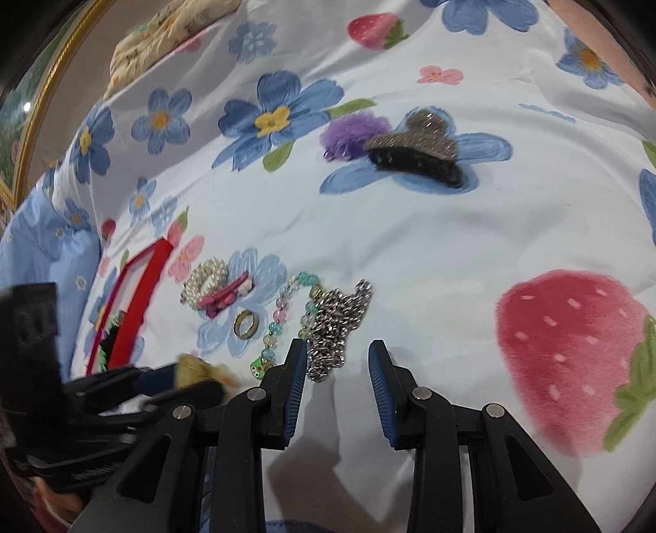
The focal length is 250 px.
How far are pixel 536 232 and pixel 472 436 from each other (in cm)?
12.8

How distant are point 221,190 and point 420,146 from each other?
0.309 metres

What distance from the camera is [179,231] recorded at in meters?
0.370

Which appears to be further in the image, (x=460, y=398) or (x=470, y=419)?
(x=460, y=398)

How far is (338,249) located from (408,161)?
9.5 cm

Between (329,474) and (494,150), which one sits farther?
(494,150)

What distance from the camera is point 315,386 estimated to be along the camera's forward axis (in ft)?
0.433

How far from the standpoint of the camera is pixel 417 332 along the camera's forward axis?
0.124m

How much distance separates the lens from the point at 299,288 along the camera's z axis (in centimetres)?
17.9

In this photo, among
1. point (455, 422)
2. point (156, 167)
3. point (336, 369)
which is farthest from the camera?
point (156, 167)

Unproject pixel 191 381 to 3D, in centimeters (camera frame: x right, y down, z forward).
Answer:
(-9.2, 6.5, 13.6)

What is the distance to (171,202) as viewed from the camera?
1.497ft

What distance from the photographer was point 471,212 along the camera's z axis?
14.4 centimetres

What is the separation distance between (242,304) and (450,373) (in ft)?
0.535

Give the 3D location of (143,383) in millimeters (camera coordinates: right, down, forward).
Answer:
(-136, 73, 132)

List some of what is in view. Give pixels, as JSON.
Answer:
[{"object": "silver chain", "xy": [336, 323]}]

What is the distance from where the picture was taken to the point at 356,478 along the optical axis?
0.295ft

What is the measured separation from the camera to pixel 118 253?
0.531 metres
